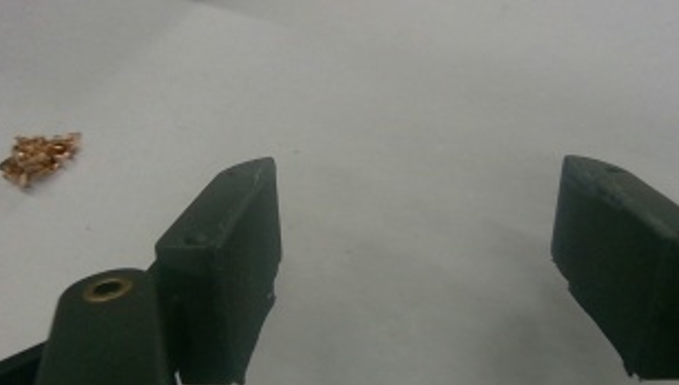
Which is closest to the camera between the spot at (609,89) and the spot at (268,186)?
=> spot at (268,186)
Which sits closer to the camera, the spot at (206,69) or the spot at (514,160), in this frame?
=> spot at (514,160)
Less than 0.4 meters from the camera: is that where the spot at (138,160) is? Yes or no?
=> Yes.
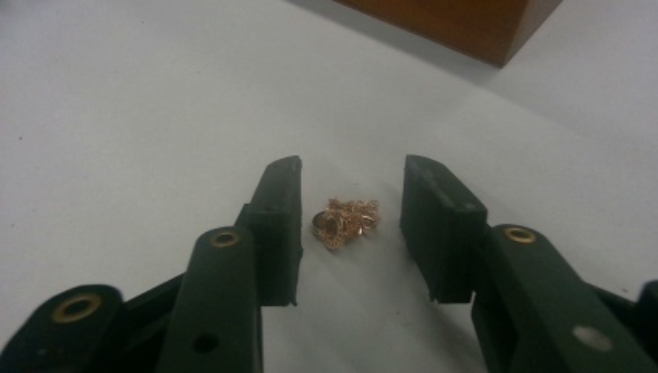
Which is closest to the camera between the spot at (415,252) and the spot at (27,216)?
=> spot at (415,252)
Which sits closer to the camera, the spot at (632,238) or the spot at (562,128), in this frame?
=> spot at (632,238)
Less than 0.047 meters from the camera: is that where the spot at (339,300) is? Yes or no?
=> No.
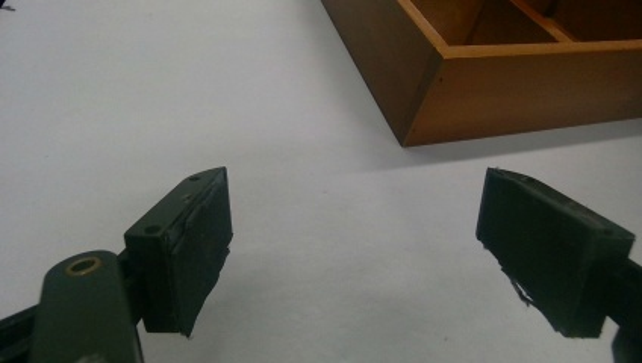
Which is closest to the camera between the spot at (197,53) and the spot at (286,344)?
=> spot at (286,344)
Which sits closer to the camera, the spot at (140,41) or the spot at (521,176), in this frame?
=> spot at (521,176)
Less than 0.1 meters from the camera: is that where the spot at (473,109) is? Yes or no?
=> No.
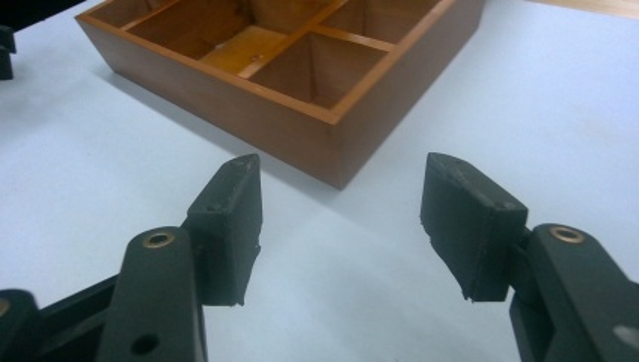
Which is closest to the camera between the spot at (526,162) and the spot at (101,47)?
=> spot at (526,162)
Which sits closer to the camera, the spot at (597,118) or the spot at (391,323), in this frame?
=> spot at (391,323)
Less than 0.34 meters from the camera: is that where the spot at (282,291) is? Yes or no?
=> Yes.
